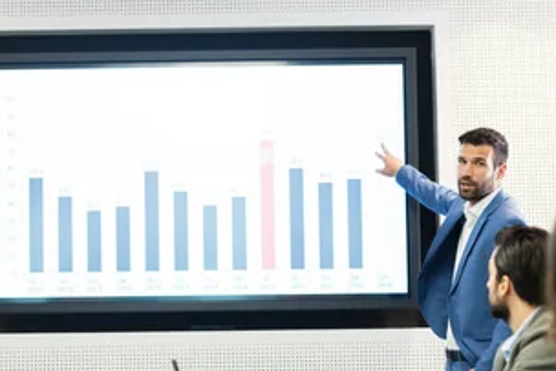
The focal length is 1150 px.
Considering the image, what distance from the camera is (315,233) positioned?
5380 millimetres

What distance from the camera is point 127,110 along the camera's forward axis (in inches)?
211

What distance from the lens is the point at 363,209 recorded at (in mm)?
5418

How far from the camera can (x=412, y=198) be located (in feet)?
17.8

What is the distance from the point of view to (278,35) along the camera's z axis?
5.51m

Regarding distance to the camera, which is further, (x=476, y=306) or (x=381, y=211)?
(x=381, y=211)

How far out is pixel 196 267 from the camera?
5346mm

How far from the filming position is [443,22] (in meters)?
5.45

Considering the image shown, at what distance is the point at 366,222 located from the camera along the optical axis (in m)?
5.42

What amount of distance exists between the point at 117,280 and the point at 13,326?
1.79ft

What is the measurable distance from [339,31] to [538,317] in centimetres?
288

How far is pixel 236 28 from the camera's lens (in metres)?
5.40

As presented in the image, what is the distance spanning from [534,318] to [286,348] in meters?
2.42

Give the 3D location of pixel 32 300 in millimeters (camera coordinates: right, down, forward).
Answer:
(-1145, 536, 5254)

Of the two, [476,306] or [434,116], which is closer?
[476,306]

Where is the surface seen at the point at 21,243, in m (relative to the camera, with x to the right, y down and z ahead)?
(-1.20, 0.27, 5.27)

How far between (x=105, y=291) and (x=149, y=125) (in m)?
0.81

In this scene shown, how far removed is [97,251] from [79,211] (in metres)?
0.21

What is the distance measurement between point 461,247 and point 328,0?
54.2 inches

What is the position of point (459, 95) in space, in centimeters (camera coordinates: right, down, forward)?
(83, -41, 541)
